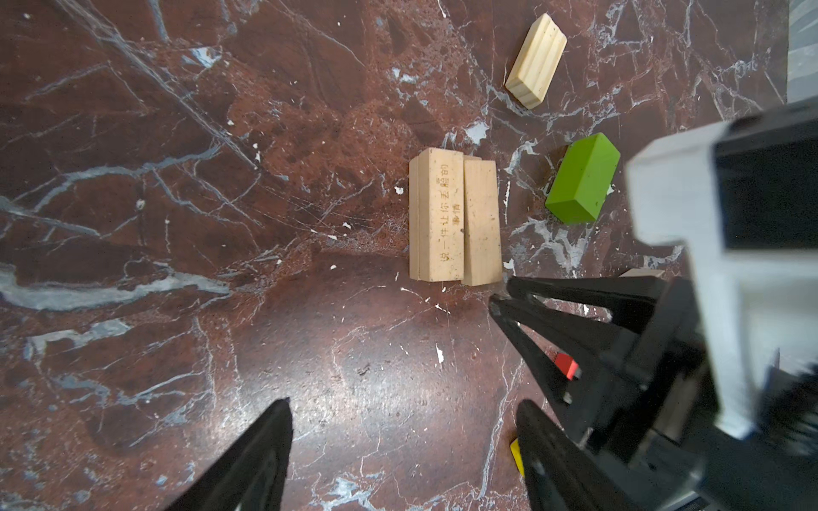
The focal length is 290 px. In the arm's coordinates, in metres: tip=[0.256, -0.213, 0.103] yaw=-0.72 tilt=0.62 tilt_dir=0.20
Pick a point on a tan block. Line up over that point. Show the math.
Tan block: pixel (481, 243)
Where the gripper would land: (344, 342)
Error right in the image ≈ 0.082 m
Error up in the image ≈ 0.058 m
Image right, in the arm's axes = (cos(yaw), sin(yaw)) = (cos(-0.72), sin(-0.72)) = (0.752, -0.659)
Image up, in the arm's axes = (-sin(yaw), cos(yaw)) = (0.659, 0.752)
Move = error right × image right + error up × image up = 0.082 × (0.752, -0.659) + 0.058 × (0.659, 0.752) = (0.100, -0.010) m
New position = tip + move = (0.256, -0.213) + (0.100, -0.010) = (0.356, -0.223) m
Distance to move = √(0.100² + (-0.010)²) = 0.100 m
Lined up before moving (within 0.02 m)? 0.100 ≥ 0.02, so no
